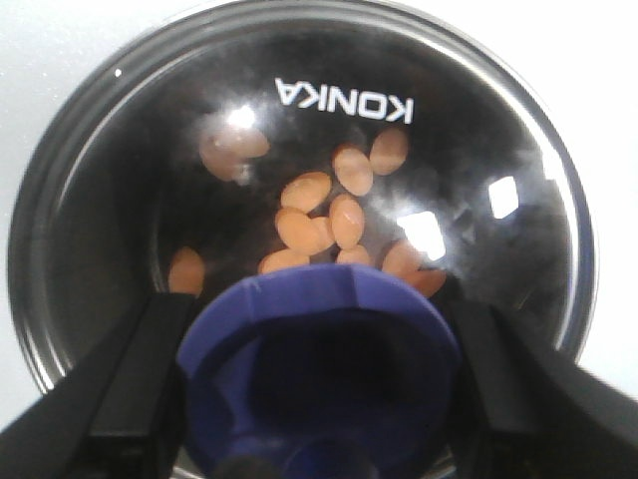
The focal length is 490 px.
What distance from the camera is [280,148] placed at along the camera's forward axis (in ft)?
0.742

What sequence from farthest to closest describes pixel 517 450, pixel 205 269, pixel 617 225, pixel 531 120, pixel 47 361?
pixel 617 225 → pixel 205 269 → pixel 531 120 → pixel 47 361 → pixel 517 450

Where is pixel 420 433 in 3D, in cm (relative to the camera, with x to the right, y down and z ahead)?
(1.9, 4.2, 9.5)

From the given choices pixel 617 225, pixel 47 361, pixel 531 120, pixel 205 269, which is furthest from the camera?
pixel 617 225

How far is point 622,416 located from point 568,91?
0.712ft

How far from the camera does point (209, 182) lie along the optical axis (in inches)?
8.91

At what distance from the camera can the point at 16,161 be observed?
22.6 centimetres

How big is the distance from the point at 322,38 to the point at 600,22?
14.8cm

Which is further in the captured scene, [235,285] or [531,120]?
[531,120]

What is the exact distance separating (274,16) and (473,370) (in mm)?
150

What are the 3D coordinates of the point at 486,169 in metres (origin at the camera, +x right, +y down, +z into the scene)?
(0.075, -0.022, 0.220)

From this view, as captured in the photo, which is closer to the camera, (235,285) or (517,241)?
(235,285)

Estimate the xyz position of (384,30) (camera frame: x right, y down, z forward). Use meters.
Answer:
(0.026, -0.076, 0.199)

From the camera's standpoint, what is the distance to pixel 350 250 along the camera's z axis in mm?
239

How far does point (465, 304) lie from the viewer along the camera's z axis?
10.6cm

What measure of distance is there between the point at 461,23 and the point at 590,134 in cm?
8.7

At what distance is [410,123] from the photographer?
224 millimetres

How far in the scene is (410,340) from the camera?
0.092 m

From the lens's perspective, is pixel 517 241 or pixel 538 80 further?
pixel 538 80

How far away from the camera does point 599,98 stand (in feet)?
0.816

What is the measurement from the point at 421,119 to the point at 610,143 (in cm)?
10.7

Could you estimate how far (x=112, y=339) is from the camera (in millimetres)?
88

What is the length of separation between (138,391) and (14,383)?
0.211 meters
